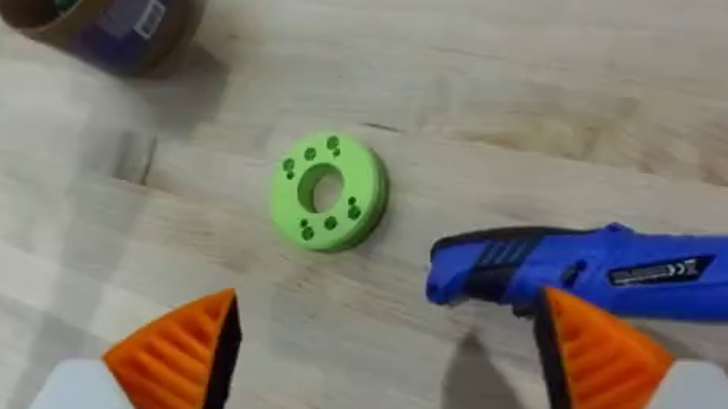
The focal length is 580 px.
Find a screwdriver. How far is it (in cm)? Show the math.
Position in the image: (697, 279)
Edges: (648, 315), (651, 234)
Apparent size = sqrt((651 - 648)**2 + (315 - 234)**2) = 81 px
True size ~ 4.5 cm
Distance = focal length * true size / apparent size = 580 * 4.5 / 81 = 32.2 cm
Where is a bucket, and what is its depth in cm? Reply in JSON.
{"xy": [124, 32], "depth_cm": 48.0}
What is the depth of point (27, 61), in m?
0.610
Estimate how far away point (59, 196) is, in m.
0.555
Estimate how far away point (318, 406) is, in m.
0.416
